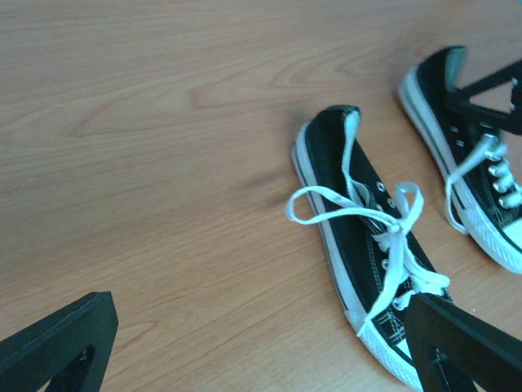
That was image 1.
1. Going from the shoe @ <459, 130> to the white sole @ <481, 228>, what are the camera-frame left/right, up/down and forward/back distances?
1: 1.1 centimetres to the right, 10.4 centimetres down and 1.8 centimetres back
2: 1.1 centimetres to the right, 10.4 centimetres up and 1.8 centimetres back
1: 1.1 centimetres to the right, 10.4 centimetres down and 1.8 centimetres back
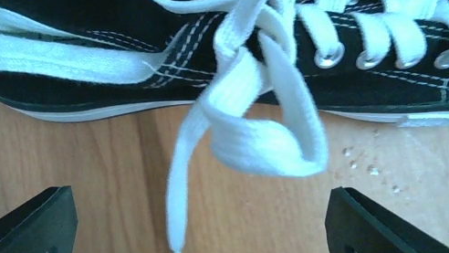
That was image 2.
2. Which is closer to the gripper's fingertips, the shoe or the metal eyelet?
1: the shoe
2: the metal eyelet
2: the metal eyelet
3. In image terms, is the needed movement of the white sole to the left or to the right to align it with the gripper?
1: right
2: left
2: left
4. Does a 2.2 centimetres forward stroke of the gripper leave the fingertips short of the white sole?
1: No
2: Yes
2: Yes
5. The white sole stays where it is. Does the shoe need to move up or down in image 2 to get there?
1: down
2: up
1: down
